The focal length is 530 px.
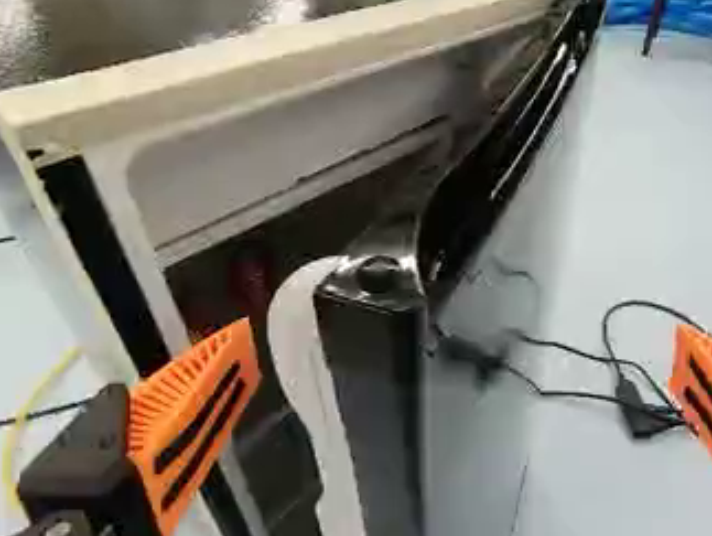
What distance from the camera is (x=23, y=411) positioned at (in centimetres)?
116.5

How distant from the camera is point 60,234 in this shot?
0.31 meters

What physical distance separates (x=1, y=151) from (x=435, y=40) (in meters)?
0.28

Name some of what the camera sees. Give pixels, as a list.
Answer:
- fridge door (486, 442)

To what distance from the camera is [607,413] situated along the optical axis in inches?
38.80

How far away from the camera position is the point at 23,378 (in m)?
1.23

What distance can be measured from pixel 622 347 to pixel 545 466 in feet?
1.25

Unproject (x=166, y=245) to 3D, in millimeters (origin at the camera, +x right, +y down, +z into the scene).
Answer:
(-138, -18, 432)

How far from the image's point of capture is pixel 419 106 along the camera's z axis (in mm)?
532

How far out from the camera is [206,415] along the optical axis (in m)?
0.16

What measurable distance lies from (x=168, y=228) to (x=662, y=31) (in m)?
3.60

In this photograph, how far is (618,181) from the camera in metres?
1.64

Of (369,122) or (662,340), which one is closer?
(369,122)

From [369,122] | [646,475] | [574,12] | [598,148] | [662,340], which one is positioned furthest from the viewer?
[598,148]

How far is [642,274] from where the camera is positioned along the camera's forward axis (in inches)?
50.86

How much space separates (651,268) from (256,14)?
1.28 meters

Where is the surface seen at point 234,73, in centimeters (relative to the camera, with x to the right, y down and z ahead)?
(-6.5, -10.7, 30.0)

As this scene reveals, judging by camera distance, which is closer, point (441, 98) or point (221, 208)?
point (221, 208)
